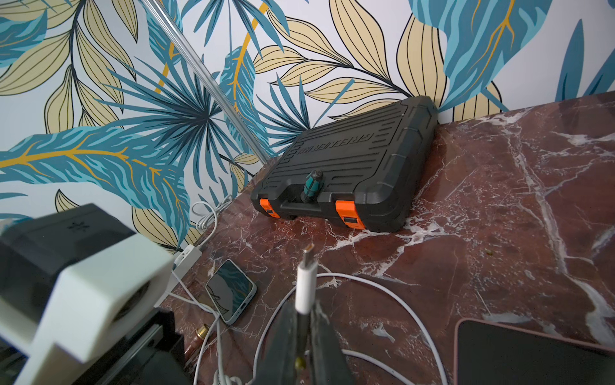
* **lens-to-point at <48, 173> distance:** 542mm
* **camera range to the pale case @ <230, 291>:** 421mm
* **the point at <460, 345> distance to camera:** 196mm
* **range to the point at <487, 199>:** 286mm
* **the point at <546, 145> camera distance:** 293mm
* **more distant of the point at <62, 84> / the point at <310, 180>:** the point at <62, 84>
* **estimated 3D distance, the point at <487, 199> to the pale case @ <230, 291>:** 444mm
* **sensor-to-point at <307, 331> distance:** 86mm
